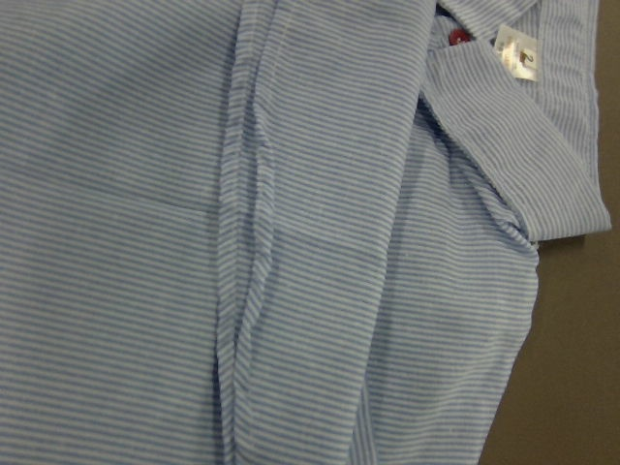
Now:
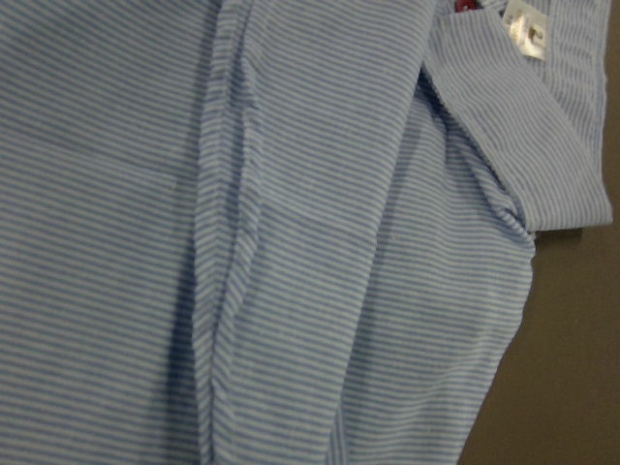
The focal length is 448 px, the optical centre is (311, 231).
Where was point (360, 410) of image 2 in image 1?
[385, 413]
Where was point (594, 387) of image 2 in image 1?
[606, 383]
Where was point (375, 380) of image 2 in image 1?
[397, 385]
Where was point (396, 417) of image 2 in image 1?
[419, 419]
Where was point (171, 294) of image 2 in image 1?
[211, 317]
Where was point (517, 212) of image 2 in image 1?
[520, 225]
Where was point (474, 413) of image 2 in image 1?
[492, 412]
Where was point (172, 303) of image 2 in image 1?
[213, 324]
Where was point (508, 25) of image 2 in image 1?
[499, 52]
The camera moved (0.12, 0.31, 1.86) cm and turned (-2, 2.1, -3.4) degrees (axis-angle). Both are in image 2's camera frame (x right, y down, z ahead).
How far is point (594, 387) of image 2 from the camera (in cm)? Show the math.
In image 1: (606, 383)
Lens distortion: small
With the camera's turn undone = (606, 383) rotated by (2, -2.1, 3.4) degrees = (571, 379)
Disparity in x = 571 - 594 = -23 px
Pixels from centre = 571 - 311 = 260 px
Depth = (focal length · move right - pixels from centre · move ahead) / disparity = (448 · 0.12 - 260 · 1.86) / (-23) = (53.76 - 483.6) / (-23) = -429.84 / (-23) = 18.7 cm
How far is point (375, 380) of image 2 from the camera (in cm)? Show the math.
In image 1: (397, 385)
Lens distortion: small
With the camera's turn undone = (397, 385) rotated by (2, -2.1, 3.4) degrees = (371, 371)
Disparity in y = 371 - 380 = -9 px, too small to triangulate
Estimated depth ≈ 15.8 cm
